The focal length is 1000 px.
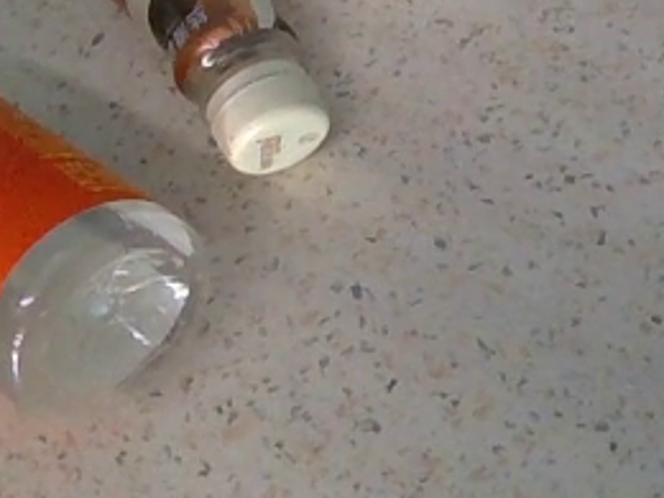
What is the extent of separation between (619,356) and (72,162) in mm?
145

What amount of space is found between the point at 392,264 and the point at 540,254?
4.1 cm

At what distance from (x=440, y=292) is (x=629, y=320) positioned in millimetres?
52

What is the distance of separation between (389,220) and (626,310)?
0.073 meters

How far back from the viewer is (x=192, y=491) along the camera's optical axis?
269 millimetres

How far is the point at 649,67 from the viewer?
0.283 m

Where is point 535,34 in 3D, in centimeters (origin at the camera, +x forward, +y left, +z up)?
(30.0, -6.2, 6.6)

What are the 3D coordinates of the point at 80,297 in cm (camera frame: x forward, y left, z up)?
(24.2, 5.6, -1.1)

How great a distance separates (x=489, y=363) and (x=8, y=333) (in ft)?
0.372

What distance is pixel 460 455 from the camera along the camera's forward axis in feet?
0.823

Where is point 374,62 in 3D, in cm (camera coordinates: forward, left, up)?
(31.2, -1.4, 5.8)

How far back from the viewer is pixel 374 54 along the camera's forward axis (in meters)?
0.313

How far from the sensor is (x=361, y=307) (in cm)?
27.7

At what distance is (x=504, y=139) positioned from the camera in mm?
287

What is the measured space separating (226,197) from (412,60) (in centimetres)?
7.0

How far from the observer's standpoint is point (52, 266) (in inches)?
9.32

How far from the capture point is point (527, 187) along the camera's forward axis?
0.278 meters

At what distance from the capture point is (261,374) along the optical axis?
0.277 meters
